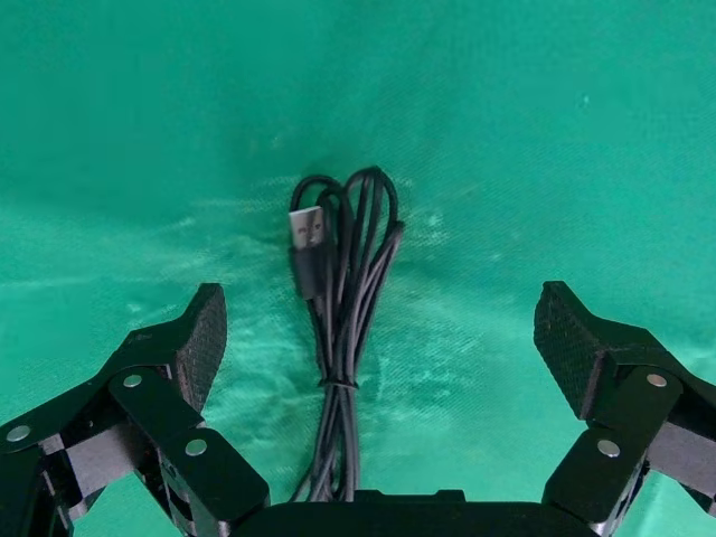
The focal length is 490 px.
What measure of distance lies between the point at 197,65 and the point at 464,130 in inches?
3.65

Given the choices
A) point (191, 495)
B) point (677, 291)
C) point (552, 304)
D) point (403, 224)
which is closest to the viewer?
point (191, 495)

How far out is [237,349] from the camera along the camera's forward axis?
6.90 inches

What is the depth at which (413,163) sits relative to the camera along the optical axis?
174 millimetres

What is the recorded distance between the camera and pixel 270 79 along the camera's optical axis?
160 millimetres

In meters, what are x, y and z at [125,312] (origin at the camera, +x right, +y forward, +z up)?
(-0.080, 0.166, -0.015)

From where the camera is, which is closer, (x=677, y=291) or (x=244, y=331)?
(x=244, y=331)

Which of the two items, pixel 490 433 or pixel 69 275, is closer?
pixel 69 275

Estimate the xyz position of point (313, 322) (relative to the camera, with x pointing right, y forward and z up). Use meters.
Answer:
(-0.016, 0.177, -0.020)

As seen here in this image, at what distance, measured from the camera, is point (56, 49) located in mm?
147

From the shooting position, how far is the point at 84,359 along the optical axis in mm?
166

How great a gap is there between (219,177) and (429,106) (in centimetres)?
7.6

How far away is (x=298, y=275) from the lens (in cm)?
17.1

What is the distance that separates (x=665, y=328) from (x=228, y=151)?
7.45 inches

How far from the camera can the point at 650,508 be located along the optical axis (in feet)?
0.741

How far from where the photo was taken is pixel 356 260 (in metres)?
0.172

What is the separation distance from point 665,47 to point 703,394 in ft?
0.472

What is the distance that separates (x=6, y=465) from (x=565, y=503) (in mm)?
87

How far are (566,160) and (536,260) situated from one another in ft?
0.127

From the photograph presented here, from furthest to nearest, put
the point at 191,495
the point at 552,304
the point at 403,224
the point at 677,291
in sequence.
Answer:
1. the point at 677,291
2. the point at 403,224
3. the point at 552,304
4. the point at 191,495

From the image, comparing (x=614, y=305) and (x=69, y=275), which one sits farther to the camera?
(x=614, y=305)

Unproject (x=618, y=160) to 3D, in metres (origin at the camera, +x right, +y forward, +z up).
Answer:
(0.099, 0.187, 0.041)

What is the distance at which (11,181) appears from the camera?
0.499ft
